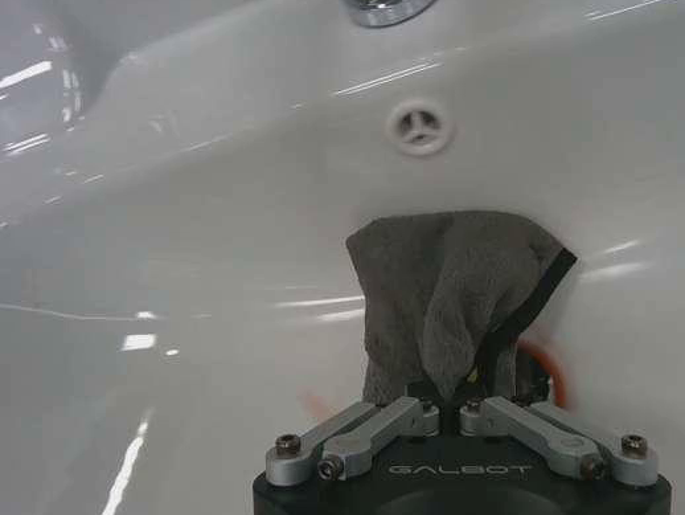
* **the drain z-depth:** 0.219 meters
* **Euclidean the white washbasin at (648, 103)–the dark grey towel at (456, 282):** 0.103 meters
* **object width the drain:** 0.028 meters
